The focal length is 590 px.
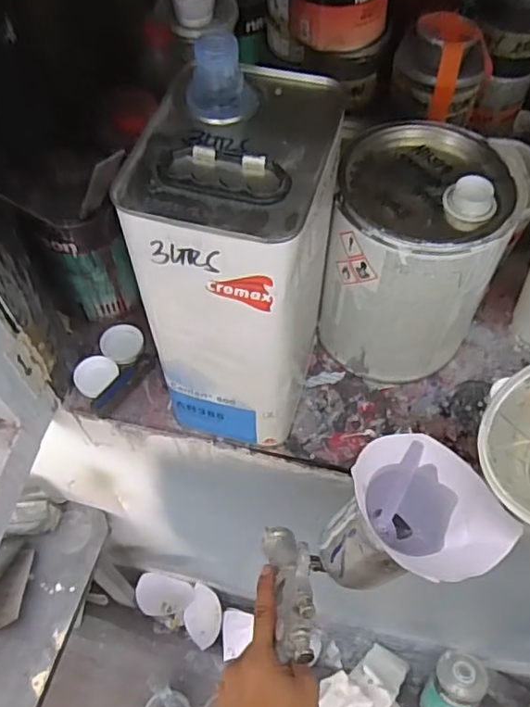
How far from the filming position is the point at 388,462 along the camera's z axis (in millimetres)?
476

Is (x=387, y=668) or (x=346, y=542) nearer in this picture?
(x=346, y=542)

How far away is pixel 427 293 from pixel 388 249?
0.06 m

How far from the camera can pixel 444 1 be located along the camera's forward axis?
643mm

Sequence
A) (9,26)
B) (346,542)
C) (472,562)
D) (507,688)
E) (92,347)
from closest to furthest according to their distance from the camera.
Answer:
(472,562) < (346,542) < (9,26) < (92,347) < (507,688)

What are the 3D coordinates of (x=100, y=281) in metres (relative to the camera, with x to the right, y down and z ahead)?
(-0.171, -0.073, 0.629)

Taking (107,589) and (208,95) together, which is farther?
(107,589)

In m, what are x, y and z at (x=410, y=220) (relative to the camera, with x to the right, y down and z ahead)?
(0.124, -0.111, 0.515)

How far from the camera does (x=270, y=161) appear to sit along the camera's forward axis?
394 millimetres

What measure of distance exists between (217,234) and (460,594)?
1.14 meters

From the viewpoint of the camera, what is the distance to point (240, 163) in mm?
397

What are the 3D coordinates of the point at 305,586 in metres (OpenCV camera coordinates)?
(0.034, 0.198, 0.489)

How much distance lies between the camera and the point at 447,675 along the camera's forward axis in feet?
3.75

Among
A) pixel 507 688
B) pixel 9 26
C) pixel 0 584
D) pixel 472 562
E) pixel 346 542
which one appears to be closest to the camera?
pixel 472 562

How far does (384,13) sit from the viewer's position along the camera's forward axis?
0.62 meters

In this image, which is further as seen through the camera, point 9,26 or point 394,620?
point 394,620

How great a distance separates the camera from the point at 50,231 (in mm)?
565

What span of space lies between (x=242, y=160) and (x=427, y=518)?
315 millimetres

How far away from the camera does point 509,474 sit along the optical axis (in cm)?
42.2

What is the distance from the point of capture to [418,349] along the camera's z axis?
596mm

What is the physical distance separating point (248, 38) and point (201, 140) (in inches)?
18.91

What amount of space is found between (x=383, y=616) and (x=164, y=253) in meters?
1.18

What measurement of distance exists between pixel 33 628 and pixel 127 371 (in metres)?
0.50
